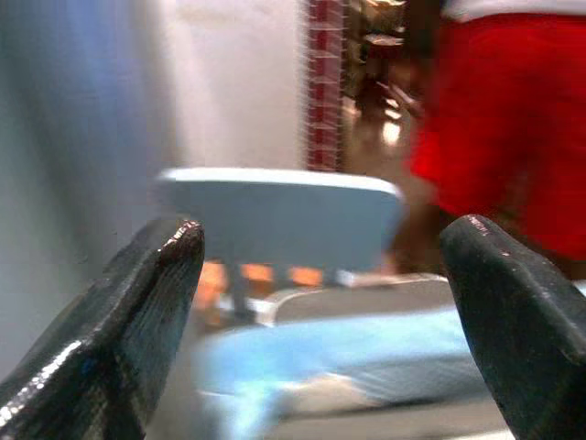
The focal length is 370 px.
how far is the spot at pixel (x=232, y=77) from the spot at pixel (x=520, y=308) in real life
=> 87.1 cm
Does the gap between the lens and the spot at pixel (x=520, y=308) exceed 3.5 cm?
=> Yes
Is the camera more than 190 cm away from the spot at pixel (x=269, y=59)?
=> No
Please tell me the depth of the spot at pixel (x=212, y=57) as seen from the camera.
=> 83.5 cm
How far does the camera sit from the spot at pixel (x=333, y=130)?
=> 87.5 cm
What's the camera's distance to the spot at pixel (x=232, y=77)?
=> 85.1 cm
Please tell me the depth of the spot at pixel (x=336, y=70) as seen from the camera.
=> 81.3 cm
